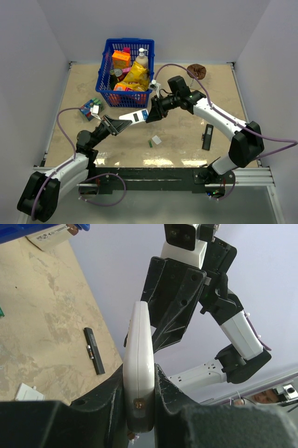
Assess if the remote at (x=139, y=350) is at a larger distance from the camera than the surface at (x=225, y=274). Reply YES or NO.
NO
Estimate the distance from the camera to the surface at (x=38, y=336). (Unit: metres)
0.364
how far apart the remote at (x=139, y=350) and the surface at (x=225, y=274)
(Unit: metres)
0.275
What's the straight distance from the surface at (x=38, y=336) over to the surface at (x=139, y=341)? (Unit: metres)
0.336
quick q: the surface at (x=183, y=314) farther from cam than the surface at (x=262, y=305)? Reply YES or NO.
NO
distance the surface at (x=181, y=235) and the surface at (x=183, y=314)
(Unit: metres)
0.097
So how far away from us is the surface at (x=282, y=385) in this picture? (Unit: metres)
0.799
